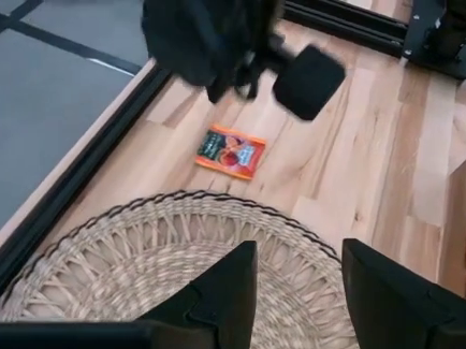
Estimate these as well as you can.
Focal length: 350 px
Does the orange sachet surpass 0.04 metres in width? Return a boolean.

true

